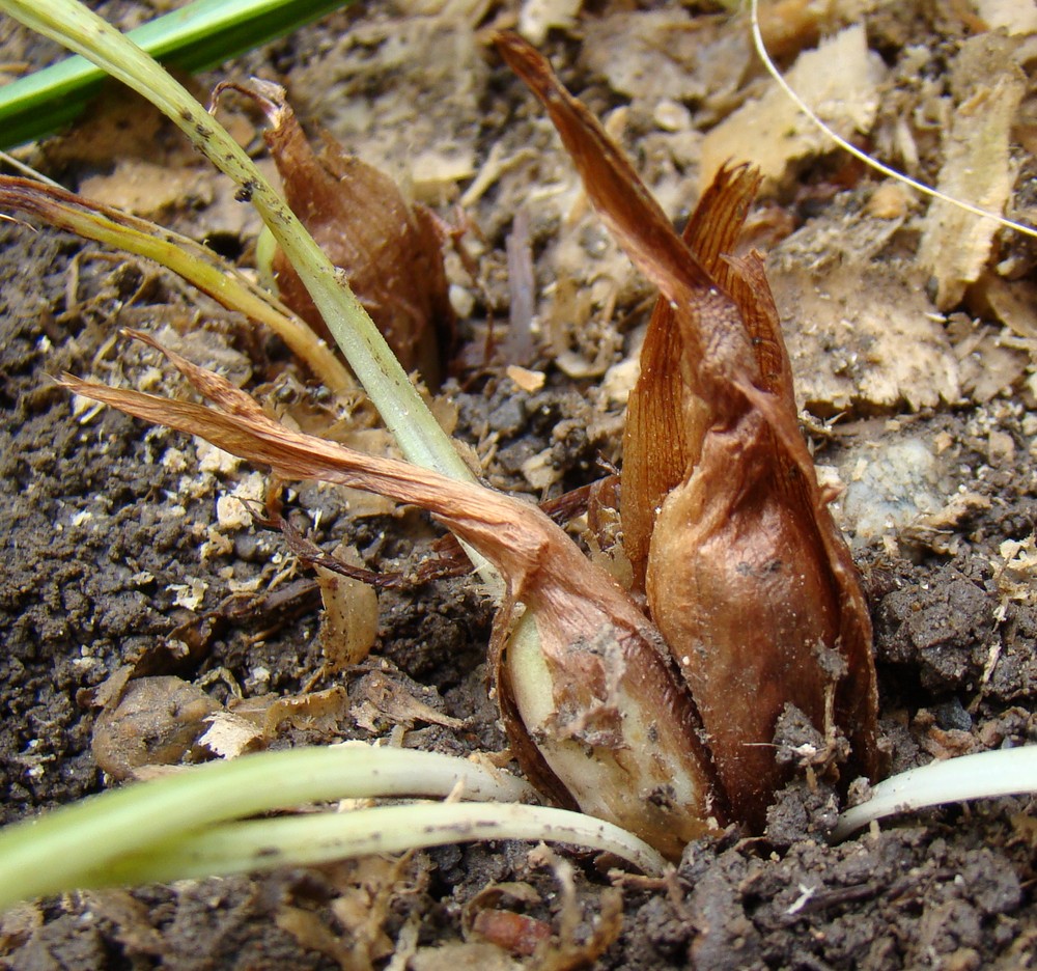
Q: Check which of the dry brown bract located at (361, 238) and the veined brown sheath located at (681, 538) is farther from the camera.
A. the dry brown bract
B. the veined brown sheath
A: A
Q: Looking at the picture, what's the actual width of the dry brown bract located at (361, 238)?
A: 1.4 cm
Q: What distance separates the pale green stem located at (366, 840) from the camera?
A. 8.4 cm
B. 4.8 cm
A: A
